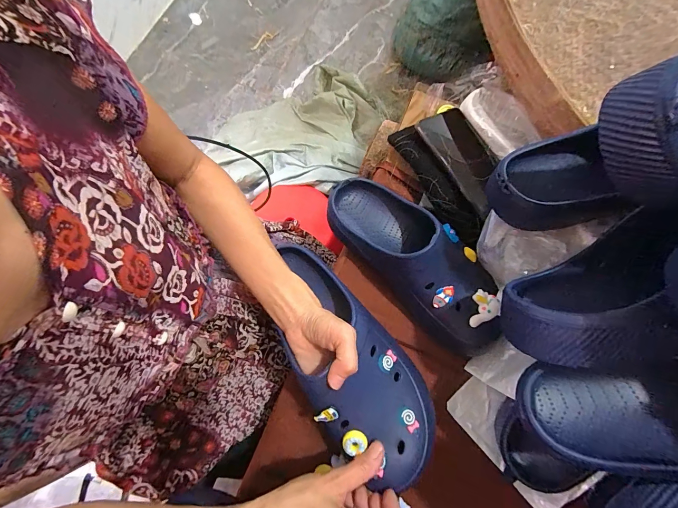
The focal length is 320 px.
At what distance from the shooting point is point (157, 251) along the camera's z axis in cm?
25.7

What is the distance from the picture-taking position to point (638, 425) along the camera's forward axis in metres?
0.26

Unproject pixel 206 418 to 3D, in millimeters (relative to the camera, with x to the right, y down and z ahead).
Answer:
(-181, 226, 439)

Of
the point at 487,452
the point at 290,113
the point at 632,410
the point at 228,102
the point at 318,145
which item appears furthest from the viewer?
the point at 228,102

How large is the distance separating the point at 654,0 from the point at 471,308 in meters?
0.62

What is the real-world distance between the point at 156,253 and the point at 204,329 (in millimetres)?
168

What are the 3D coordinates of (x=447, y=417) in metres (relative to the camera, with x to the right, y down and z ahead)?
(0.130, 0.196, 0.384)

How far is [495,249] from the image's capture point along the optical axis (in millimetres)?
335

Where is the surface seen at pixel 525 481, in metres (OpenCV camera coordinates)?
(0.195, 0.238, 0.335)

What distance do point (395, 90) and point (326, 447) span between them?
139.4 cm

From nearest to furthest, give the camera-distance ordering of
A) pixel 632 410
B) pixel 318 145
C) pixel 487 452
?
pixel 632 410 < pixel 487 452 < pixel 318 145

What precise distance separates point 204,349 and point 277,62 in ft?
4.82

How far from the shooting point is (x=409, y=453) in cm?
32.0

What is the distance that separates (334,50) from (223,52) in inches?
20.49

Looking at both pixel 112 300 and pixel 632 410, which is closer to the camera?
pixel 112 300

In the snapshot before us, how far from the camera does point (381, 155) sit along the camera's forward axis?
525 mm

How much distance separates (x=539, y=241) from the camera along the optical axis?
321mm

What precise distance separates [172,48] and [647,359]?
1.90 m

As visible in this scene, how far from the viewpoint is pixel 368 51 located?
1.49 m

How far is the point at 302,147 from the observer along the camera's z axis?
991 mm

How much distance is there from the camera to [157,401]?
1.247 ft

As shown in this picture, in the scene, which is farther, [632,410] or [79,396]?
[632,410]

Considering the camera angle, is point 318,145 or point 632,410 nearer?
point 632,410
